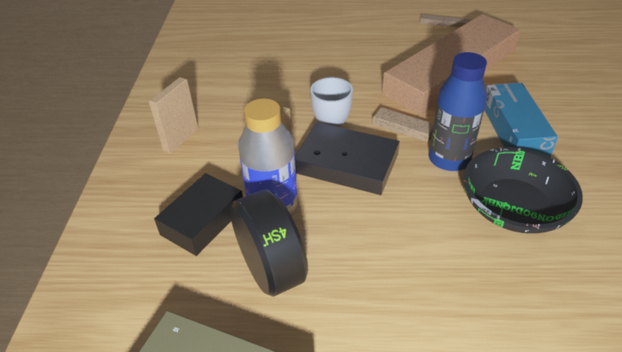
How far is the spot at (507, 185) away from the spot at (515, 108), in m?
0.099 meters.
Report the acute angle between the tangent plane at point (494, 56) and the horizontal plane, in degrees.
90°.
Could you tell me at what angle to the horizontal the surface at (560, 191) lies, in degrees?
50°.
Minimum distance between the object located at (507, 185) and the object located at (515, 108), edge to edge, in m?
0.009 meters.
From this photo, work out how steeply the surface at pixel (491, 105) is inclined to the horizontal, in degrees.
90°.
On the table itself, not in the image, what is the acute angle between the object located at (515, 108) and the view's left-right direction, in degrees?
85°.
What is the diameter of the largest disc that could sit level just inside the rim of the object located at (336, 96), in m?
0.043 meters.
